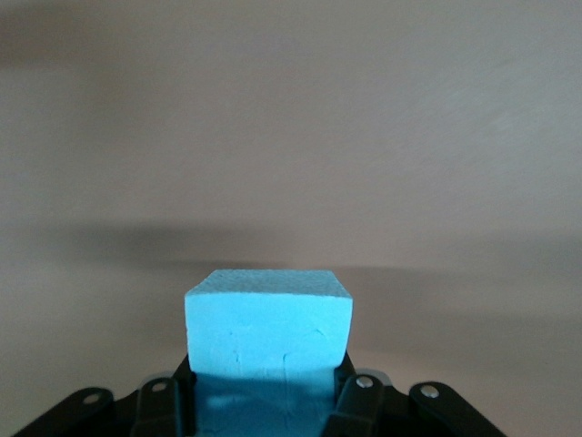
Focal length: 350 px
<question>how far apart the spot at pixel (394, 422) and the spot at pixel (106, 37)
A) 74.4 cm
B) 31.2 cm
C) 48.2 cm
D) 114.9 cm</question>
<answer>B)</answer>
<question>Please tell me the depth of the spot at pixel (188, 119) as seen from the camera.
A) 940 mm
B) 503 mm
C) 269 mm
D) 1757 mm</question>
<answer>C)</answer>
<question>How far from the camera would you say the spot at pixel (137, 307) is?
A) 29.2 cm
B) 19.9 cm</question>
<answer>A)</answer>
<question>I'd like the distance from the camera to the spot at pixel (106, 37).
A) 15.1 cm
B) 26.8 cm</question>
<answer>B)</answer>
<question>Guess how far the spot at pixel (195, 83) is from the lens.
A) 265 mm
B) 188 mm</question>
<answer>A)</answer>
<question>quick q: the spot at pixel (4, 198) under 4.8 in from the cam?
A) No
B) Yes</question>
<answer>A)</answer>
